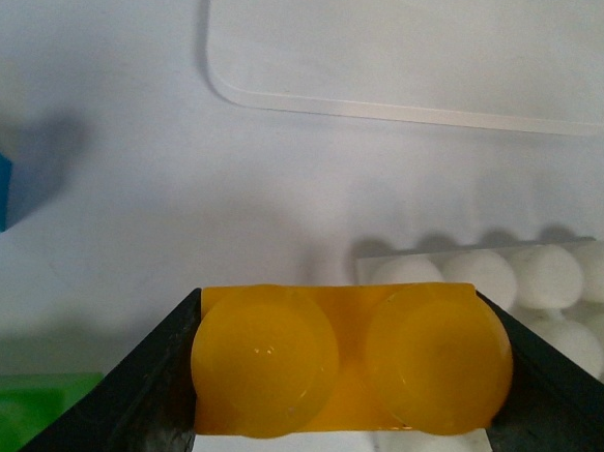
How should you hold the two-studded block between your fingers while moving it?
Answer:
Firmly by its sides, keeping it level
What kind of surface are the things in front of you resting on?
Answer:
They are on a smooth, plain, pale surface.
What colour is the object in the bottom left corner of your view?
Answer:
Green
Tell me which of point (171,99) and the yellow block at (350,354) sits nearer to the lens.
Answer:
Of point (171,99) and the yellow block at (350,354), the camera is closer to the yellow block at (350,354).
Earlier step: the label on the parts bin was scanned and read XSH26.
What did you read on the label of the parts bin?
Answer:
The label on the parts bin read XSH26.
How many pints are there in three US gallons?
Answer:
There are 24 pints in three US gallons.
